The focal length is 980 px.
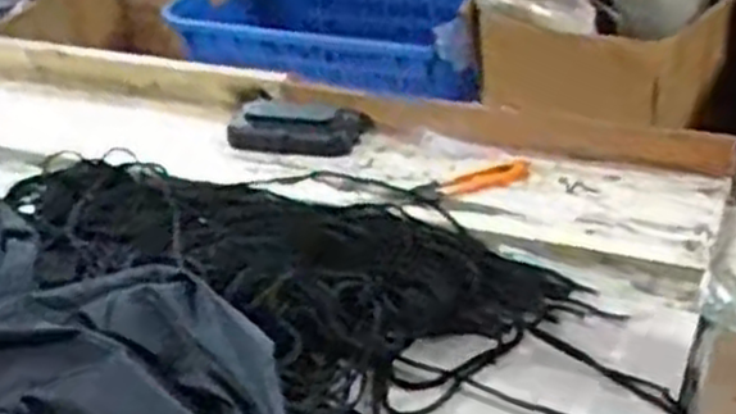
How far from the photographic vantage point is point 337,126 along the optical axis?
2.580 ft

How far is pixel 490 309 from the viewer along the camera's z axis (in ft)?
2.037

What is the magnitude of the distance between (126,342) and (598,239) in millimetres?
324

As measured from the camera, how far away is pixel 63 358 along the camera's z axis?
1.694ft

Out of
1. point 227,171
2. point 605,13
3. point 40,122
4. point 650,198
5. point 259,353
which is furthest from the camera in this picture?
point 605,13

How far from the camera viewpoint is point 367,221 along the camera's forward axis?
68.9 centimetres

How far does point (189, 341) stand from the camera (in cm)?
50.6

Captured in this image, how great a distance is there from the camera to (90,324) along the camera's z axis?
20.69 inches

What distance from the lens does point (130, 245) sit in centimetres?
67.0

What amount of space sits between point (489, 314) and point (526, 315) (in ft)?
0.077

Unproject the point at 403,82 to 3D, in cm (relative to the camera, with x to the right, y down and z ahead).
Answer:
(6.2, -21.8, 171.1)

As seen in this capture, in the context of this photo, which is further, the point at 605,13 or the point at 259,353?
the point at 605,13

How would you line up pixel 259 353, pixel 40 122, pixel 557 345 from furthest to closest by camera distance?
pixel 40 122, pixel 557 345, pixel 259 353

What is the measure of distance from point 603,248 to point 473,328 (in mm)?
116

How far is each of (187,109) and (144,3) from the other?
138.4cm

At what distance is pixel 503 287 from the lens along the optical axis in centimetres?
63.8

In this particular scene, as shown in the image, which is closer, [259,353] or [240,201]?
[259,353]

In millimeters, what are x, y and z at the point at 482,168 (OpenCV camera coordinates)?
(85, -29, 724)

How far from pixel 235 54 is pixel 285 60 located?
0.120 m

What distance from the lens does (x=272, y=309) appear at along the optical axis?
1.969 ft

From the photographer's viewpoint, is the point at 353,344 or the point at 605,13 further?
the point at 605,13

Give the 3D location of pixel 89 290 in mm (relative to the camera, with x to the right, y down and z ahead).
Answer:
(-152, 45, 539)

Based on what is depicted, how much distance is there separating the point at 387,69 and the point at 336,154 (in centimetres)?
95.9
